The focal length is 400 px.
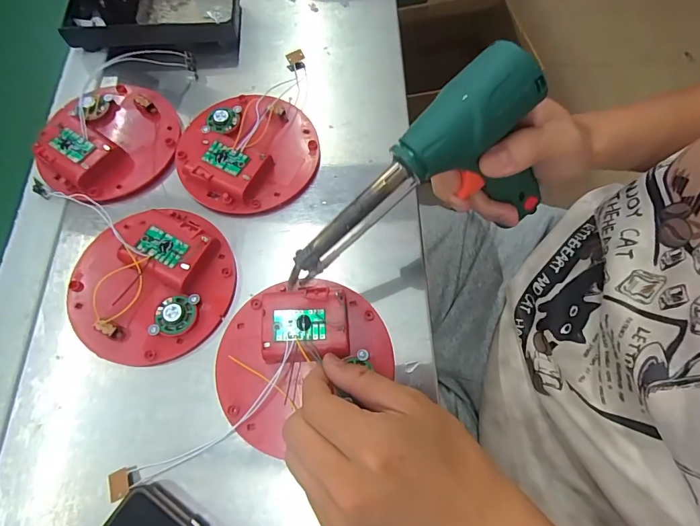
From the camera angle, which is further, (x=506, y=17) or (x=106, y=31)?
(x=506, y=17)

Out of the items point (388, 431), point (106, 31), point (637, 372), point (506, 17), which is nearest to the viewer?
point (388, 431)

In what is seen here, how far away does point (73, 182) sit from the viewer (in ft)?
1.09

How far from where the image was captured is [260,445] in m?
0.26

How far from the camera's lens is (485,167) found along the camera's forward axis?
0.783ft

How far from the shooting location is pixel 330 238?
235 mm

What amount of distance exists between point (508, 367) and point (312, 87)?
325mm

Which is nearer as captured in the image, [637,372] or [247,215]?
[637,372]

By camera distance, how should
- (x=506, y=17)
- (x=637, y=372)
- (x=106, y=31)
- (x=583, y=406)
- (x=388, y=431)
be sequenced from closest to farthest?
(x=388, y=431) < (x=637, y=372) < (x=583, y=406) < (x=106, y=31) < (x=506, y=17)

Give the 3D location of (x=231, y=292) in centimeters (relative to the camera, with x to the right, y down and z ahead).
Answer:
(-9.1, 2.2, 30.4)

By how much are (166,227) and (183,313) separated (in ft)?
0.23

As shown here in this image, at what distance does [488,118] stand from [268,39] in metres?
0.30

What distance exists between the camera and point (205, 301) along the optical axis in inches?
11.69

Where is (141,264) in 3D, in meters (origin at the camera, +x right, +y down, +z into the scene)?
(-0.153, 0.001, 0.292)

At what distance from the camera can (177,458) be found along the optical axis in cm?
26.3

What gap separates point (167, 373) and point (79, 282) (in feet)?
0.34

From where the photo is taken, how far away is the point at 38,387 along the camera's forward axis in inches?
11.19

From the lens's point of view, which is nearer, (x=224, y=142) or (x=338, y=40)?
(x=224, y=142)

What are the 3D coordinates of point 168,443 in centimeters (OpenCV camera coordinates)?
(-12.1, 12.1, 26.6)

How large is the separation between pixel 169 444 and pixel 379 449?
158 millimetres

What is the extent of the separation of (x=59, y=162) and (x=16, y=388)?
0.18 metres

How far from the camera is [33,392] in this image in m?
0.28

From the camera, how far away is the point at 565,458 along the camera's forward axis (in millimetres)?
318
